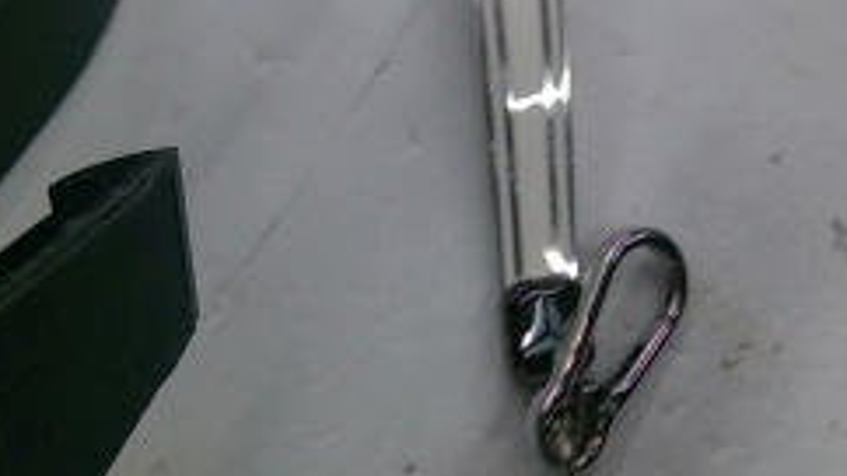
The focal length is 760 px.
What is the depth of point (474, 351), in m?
0.143
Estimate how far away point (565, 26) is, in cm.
16.1
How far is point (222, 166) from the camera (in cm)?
15.3
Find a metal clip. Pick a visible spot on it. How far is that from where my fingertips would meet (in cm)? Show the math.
Where the fingertips would meet: pixel (537, 190), depth: about 11.4 cm
Metal clip: pixel (579, 407), depth: about 13.2 cm
Ahead = object depth - fingertip depth = 13.2 - 11.4 = 1.8 cm
Right of the fingertips: about 0.9 cm
Down from the fingertips: about 3.9 cm
Straight-line distance = sqrt(ahead^2 + right^2 + down^2) = sqrt(1.8^2 + 0.9^2 + 3.9^2) = 4.4 cm
